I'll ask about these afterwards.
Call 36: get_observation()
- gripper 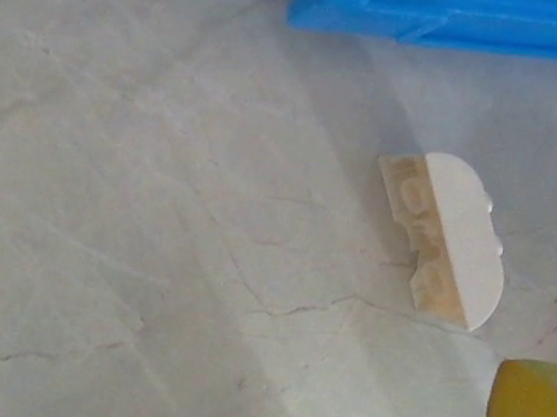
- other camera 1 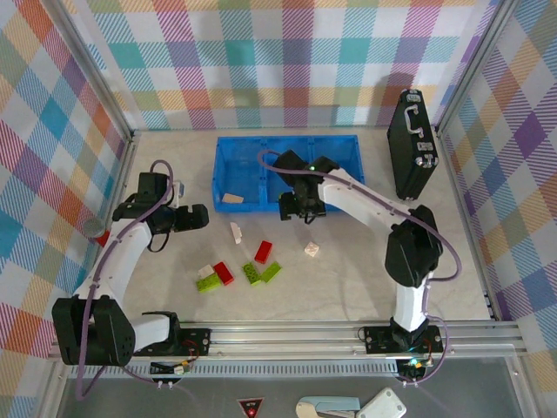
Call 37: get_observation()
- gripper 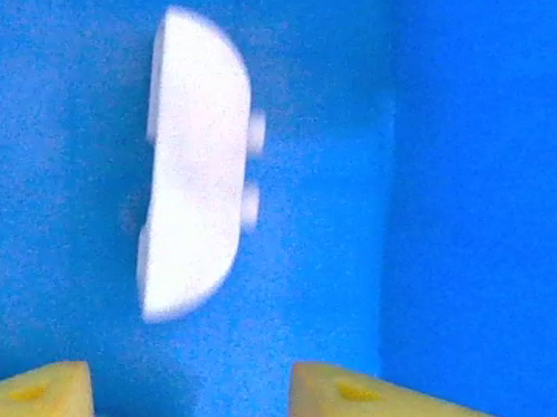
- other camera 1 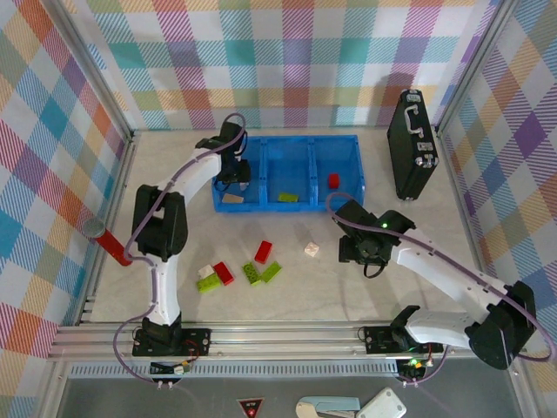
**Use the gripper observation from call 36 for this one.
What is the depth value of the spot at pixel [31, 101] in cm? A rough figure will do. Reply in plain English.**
Along the camera's viewing axis, the spot at pixel [31, 101] is 20 cm out.

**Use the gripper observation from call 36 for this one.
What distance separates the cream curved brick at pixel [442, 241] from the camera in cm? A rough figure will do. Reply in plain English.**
The photo places the cream curved brick at pixel [442, 241] at a depth of 22 cm.

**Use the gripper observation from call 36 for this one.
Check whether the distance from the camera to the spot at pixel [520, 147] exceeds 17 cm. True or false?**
true

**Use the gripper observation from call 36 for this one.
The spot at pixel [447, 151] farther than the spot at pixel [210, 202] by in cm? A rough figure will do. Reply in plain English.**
The additional distance from the camera to the spot at pixel [447, 151], beyond the spot at pixel [210, 202], is 3 cm.

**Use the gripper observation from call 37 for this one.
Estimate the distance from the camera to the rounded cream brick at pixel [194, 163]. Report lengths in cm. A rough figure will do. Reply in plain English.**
The camera's distance to the rounded cream brick at pixel [194, 163] comes out to 12 cm.

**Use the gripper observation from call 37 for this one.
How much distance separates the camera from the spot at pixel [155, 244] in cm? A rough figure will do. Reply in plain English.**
The depth at the spot at pixel [155, 244] is 12 cm.

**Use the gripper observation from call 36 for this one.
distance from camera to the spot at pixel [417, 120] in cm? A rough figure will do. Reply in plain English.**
From the lens, the spot at pixel [417, 120] is about 25 cm away.

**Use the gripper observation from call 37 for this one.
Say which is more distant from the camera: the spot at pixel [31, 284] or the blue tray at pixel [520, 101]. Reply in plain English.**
In terms of distance to the camera, between the spot at pixel [31, 284] and the blue tray at pixel [520, 101] the larger belongs to the spot at pixel [31, 284].

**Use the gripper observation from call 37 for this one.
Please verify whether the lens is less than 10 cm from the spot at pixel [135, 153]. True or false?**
false

